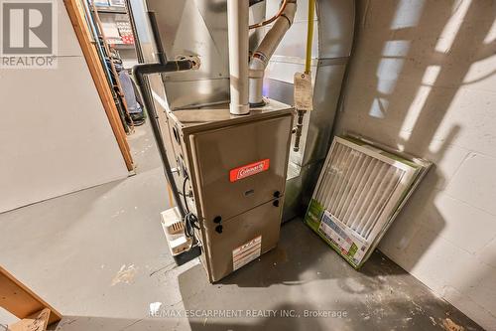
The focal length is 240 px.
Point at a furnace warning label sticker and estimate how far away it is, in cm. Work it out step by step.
Position in the image: (246, 252)
Edge pixels: (232, 265), (261, 240)
Span in pixels = √((261 - 232)² + (265 - 240)²) = 38 px
Actual span ≈ 20.4 cm
Depth = focal length × actual span / span in pixels = 240 × 20.4 / 38 = 128.8 cm
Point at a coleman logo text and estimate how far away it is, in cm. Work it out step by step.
Position in the image: (248, 170)
Edge pixels: (229, 177), (268, 163)
Span in pixels = √((268 - 229)² + (177 - 163)²) = 41 px
Actual span ≈ 16.8 cm
Depth = focal length × actual span / span in pixels = 240 × 16.8 / 41 = 98.3 cm
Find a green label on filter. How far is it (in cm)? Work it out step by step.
Position in the image: (332, 233)
Edge pixels: (309, 206), (359, 262)
Span in pixels = √((359 - 309)² + (262 - 206)²) = 75 px
Actual span ≈ 44.5 cm
Depth = focal length × actual span / span in pixels = 240 × 44.5 / 75 = 142.4 cm
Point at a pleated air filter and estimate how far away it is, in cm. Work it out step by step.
Position in the image: (360, 195)
Edge pixels: (330, 245), (388, 150)
Span in pixels = √((388 - 330)² + (245 - 150)²) = 111 px
Actual span ≈ 57.9 cm
Depth = focal length × actual span / span in pixels = 240 × 57.9 / 111 = 125.2 cm
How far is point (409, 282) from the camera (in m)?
1.220
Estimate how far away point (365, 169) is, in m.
1.213
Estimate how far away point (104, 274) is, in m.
1.280
